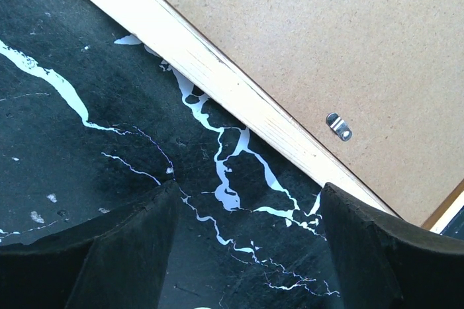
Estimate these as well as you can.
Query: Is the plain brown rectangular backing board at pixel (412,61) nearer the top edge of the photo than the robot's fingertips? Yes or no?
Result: yes
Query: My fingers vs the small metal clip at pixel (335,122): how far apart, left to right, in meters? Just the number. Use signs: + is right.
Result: 0.049
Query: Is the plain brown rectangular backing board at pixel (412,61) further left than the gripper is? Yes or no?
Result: no
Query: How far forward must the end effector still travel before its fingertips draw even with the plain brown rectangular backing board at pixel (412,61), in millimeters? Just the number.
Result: 66
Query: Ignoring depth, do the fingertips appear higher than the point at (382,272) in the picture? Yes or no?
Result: yes
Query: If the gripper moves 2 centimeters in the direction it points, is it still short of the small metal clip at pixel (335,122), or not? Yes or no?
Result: yes
